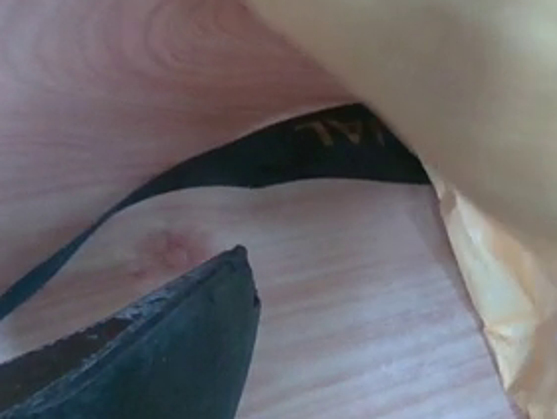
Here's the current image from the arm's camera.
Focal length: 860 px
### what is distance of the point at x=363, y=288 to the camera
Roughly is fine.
22 cm.

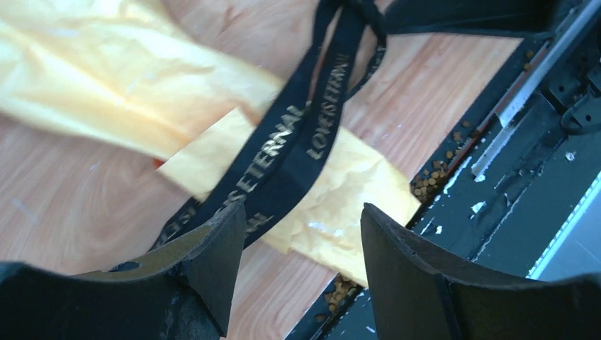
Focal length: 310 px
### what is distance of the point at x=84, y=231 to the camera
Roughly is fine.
22 cm.

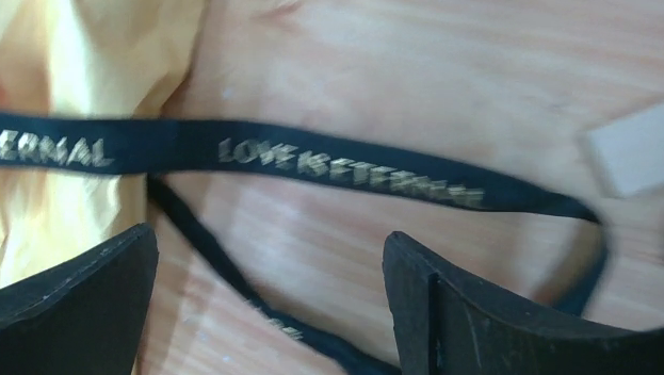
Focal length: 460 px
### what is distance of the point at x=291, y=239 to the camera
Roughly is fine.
21 cm.

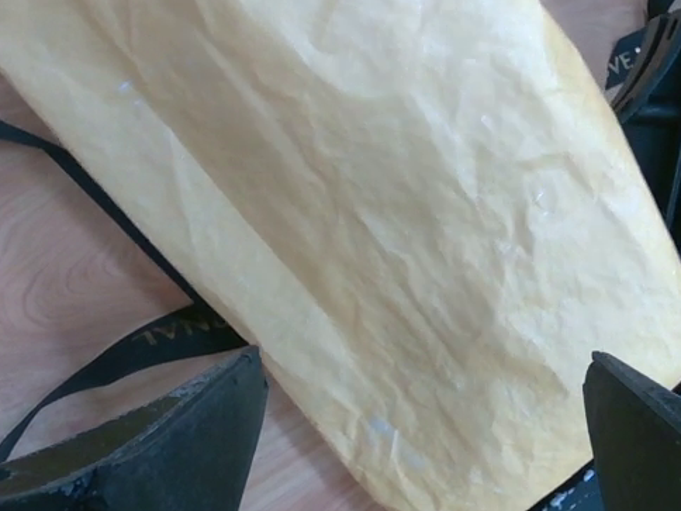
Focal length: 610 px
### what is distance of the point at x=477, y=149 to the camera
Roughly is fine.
18 cm.

